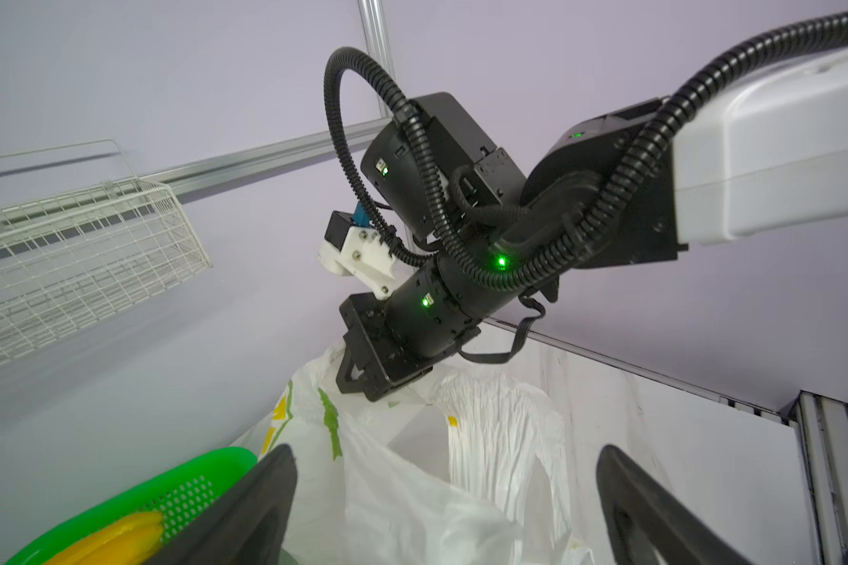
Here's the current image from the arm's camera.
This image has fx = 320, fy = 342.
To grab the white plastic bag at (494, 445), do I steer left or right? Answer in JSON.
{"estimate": "right"}
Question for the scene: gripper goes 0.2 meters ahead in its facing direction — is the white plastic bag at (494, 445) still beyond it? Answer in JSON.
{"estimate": false}
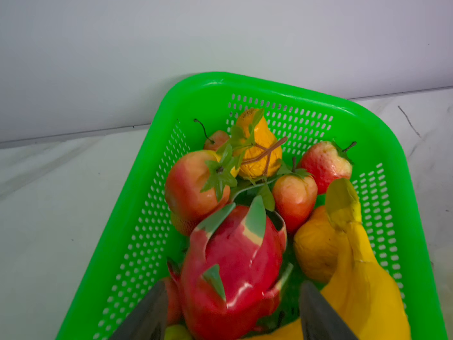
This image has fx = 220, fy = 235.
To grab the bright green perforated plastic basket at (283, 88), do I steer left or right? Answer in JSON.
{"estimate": "right"}
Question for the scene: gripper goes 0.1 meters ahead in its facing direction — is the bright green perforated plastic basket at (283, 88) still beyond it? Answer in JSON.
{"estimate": true}
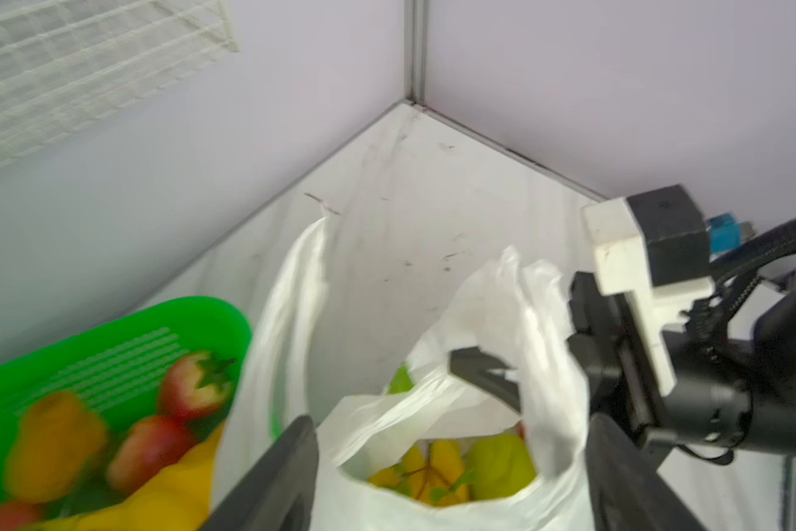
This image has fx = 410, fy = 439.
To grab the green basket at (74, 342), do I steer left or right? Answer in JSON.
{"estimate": "left"}
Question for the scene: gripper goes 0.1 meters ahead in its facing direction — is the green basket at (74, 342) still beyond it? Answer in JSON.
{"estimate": true}
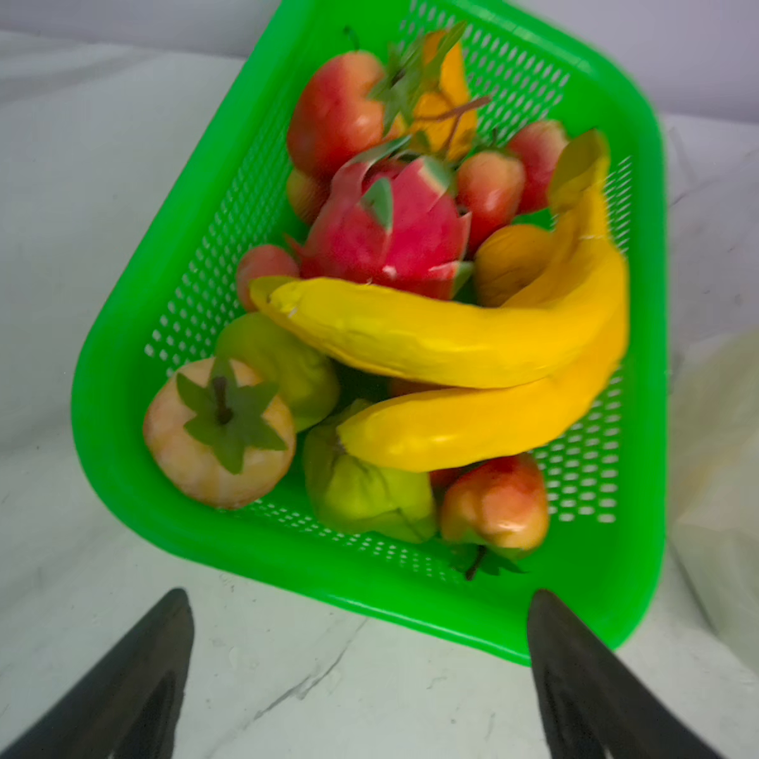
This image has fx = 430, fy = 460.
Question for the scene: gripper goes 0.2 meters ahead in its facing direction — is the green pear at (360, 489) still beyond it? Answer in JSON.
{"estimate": false}
